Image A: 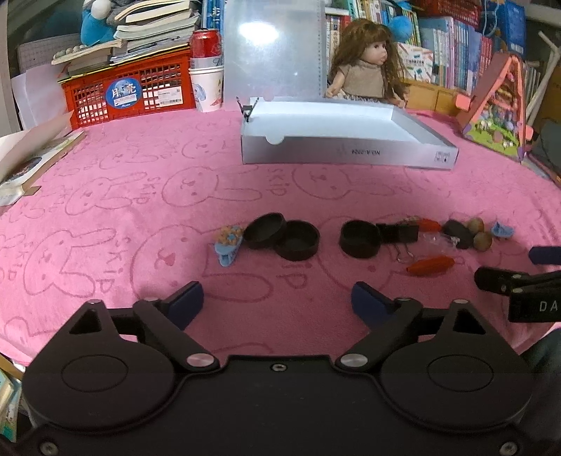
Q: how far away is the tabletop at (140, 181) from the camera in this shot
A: 26.6 centimeters
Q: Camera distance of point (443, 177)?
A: 29.7 centimeters
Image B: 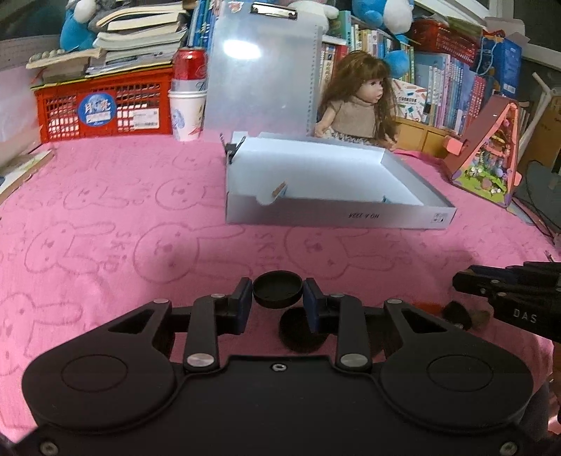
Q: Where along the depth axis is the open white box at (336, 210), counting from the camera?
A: 26.5 centimeters
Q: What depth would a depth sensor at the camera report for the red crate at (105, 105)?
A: 43.2 centimeters
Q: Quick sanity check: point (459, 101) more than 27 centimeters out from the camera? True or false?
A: true
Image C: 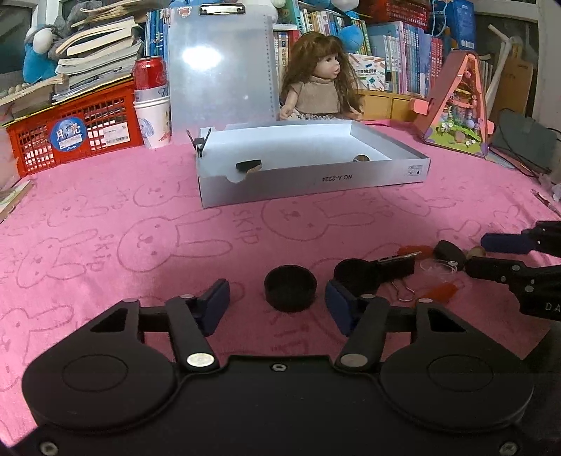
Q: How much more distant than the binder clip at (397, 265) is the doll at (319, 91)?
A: 32.2 centimeters
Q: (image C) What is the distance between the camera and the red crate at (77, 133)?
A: 42.6 centimeters
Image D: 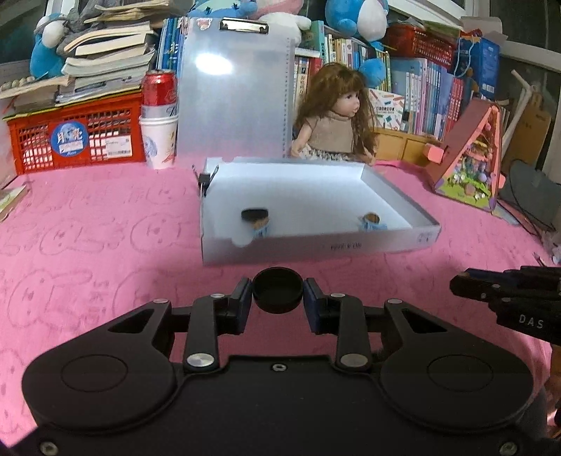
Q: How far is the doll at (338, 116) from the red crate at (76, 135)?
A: 54.9 centimeters
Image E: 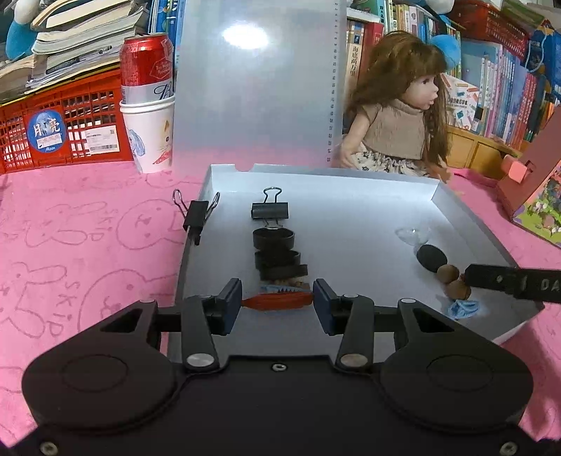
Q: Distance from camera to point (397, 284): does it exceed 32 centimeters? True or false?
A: false
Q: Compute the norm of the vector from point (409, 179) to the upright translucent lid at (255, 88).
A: 22.5 centimeters
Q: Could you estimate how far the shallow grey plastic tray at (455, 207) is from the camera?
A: 27.3 centimeters
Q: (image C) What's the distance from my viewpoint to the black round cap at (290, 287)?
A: 16.1 centimeters
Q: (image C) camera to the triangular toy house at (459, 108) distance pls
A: 44.9 centimeters
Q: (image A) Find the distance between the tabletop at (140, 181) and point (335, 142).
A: 22.8 centimeters
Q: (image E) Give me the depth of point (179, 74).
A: 27.7 centimeters
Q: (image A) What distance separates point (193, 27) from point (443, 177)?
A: 55.4 centimeters
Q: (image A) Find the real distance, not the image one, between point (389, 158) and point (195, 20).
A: 48.4 centimeters
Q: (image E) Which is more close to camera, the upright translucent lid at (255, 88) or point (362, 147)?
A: the upright translucent lid at (255, 88)
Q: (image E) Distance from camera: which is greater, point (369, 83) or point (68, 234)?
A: point (369, 83)
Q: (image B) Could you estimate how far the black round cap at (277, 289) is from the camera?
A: 15.1 centimeters
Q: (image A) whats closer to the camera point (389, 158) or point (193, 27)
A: point (389, 158)
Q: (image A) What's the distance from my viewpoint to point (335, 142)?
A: 28.4 centimeters
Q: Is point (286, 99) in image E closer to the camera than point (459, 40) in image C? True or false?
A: true
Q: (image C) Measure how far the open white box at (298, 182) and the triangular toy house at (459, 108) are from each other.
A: 47.9 centimeters
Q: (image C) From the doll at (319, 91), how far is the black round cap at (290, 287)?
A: 46.4 centimeters
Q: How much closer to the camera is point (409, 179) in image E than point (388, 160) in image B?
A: 16.5 centimeters
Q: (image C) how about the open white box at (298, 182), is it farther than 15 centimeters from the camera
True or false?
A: true
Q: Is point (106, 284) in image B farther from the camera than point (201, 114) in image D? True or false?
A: false
